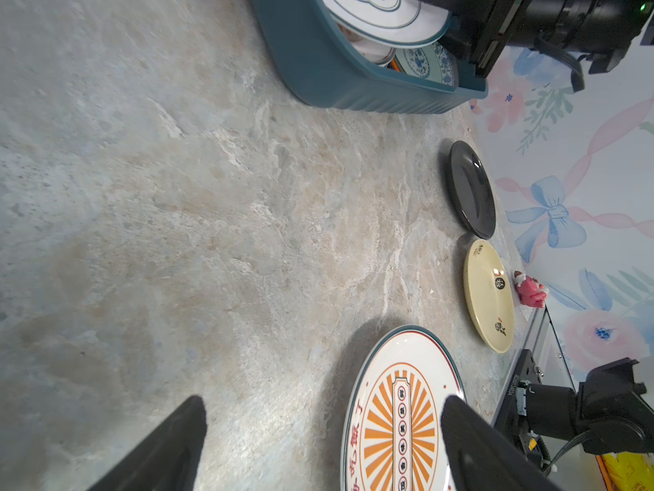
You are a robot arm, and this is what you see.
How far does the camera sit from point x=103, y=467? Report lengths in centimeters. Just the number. 11.8
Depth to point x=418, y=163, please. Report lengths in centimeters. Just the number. 36.5
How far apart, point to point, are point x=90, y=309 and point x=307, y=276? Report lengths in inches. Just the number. 4.9
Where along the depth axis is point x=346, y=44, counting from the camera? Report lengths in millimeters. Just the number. 178
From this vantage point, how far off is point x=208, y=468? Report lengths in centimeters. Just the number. 14.2
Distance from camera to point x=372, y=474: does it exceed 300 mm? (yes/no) no
